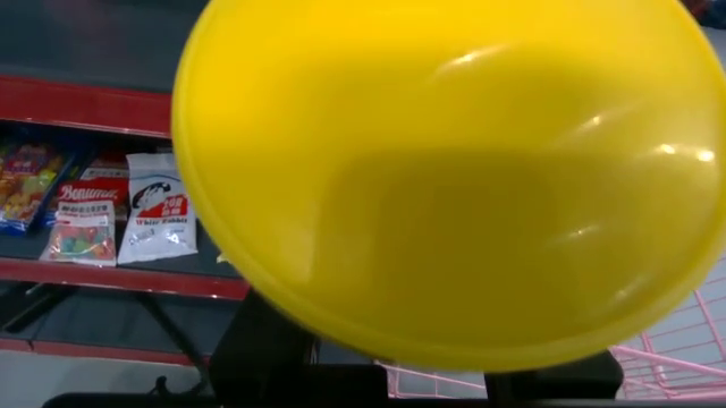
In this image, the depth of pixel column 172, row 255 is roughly 0.680 metres.
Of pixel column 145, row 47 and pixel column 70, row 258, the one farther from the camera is pixel column 70, row 258.
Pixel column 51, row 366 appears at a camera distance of 0.990 metres.
